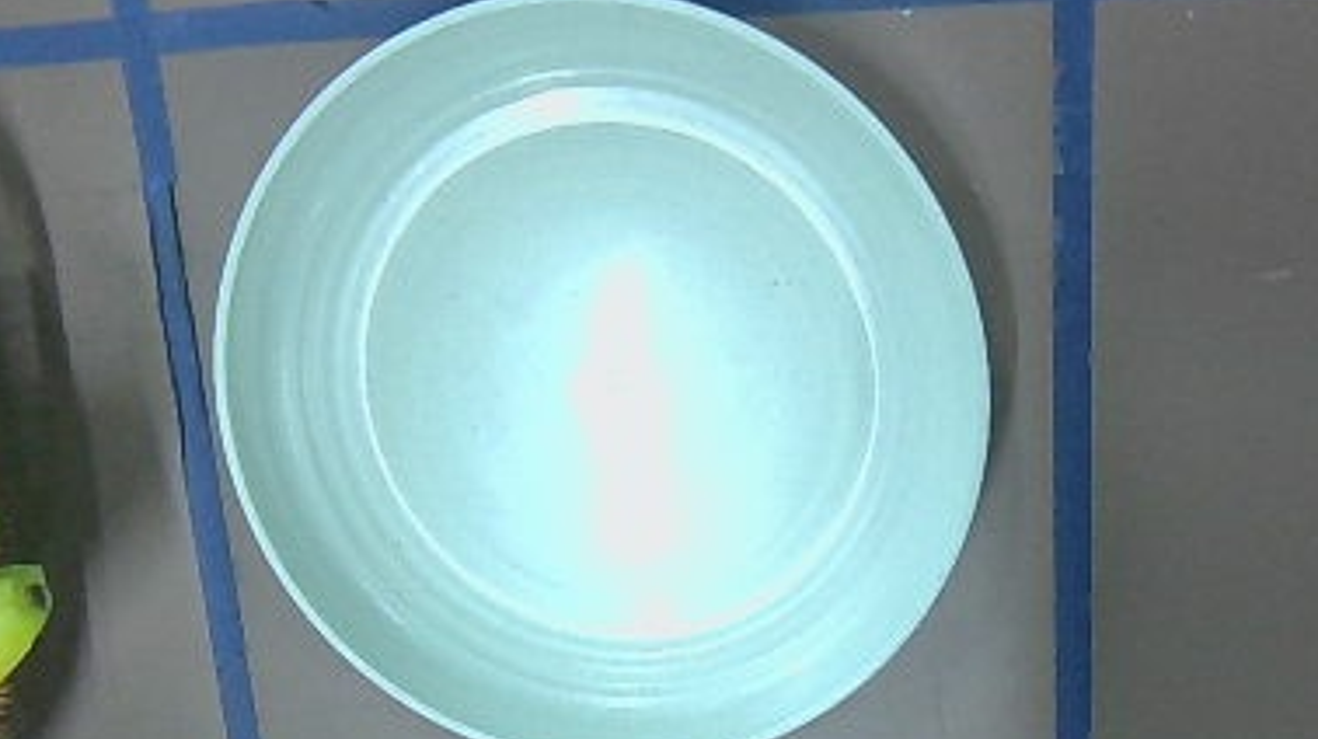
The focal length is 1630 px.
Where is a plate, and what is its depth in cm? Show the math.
Location: (604, 353)
Edges: (214, 379), (985, 379)
Size in pixels = 985 - 214 = 771 px
True size ≈ 19.5 cm
Depth = focal length × true size / size in pixels = 1630 × 19.5 / 771 = 41.2 cm
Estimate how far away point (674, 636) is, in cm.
44.1
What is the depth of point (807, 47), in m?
0.404
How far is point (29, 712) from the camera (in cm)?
47.6
